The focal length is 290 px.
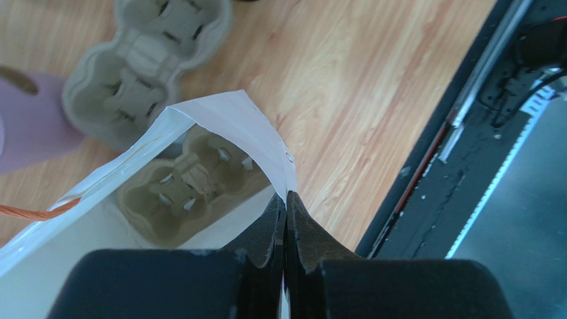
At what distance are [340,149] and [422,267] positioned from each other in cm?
39.8

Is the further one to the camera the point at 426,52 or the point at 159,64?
the point at 426,52

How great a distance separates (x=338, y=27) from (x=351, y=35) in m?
0.021

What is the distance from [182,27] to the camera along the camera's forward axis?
337mm

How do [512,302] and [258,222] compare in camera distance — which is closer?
[258,222]

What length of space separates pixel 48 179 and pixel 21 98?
0.157 metres

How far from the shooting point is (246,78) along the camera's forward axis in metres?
0.382

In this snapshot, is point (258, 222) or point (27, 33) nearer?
point (258, 222)

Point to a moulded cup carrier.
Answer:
[187, 182]

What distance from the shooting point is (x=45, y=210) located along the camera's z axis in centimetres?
38.0

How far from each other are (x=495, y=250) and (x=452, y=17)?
398 mm

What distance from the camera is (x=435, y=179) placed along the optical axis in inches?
17.97

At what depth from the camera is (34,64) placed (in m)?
0.342

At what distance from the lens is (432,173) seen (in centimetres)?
45.4

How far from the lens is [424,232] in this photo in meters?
0.474

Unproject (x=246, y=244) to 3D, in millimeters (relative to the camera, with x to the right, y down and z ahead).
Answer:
(-11, 23, 80)

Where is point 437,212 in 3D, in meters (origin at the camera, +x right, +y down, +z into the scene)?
(0.246, 0.083, 0.469)

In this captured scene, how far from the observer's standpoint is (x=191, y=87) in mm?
374
